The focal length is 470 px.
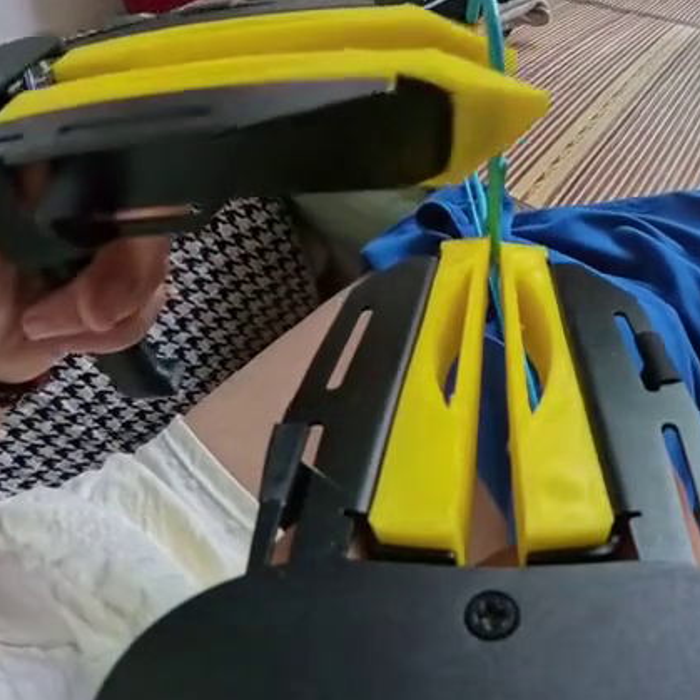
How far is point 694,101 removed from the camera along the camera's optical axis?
515mm

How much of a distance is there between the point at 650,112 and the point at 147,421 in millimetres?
955

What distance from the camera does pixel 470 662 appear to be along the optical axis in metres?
0.05

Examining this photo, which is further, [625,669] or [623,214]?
[623,214]

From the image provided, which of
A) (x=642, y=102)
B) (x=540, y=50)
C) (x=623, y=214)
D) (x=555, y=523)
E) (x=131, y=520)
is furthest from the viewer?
(x=540, y=50)

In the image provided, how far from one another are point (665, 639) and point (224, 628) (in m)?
0.05

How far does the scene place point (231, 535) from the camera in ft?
1.07

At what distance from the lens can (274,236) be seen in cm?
78.3

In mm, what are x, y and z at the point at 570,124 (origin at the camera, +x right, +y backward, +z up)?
(300, -551, 318)

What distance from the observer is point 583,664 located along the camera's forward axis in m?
0.04

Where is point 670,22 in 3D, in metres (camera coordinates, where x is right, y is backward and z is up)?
(0.648, -0.658, 0.700)

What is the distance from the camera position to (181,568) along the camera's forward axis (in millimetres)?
299

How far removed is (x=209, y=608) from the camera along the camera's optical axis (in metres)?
0.06

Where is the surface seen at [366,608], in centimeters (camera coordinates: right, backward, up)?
(0.0, -5.4, -3.2)

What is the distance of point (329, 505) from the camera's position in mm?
72

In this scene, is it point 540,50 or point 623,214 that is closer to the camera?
point 623,214

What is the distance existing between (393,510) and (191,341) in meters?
0.78

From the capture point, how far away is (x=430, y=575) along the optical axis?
2.18 inches

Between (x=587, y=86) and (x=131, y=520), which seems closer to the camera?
(x=131, y=520)

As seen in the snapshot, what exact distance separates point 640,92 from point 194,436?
75.5cm

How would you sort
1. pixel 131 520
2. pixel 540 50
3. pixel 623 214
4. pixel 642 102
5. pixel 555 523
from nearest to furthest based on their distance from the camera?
1. pixel 555 523
2. pixel 131 520
3. pixel 623 214
4. pixel 642 102
5. pixel 540 50

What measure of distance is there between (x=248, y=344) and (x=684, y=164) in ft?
2.58

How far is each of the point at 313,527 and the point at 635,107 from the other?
735 mm
